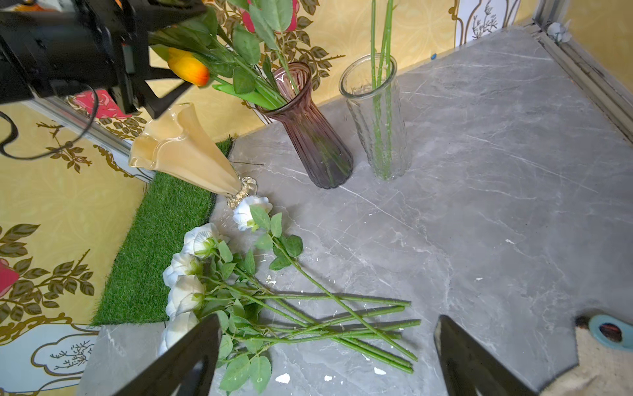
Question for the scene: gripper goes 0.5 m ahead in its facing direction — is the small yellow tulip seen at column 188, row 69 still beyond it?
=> No
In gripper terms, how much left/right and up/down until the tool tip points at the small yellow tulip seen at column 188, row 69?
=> The planar move that aligns the end effector with the small yellow tulip seen at column 188, row 69 is 0.154 m left and 0.098 m up.
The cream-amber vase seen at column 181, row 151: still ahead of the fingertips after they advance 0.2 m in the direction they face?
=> Yes
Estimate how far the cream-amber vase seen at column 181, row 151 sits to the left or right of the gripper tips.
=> Measured left/right from the fingertips, the cream-amber vase seen at column 181, row 151 sits 0.251 m left.
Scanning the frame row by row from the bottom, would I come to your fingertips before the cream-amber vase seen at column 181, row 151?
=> Yes.
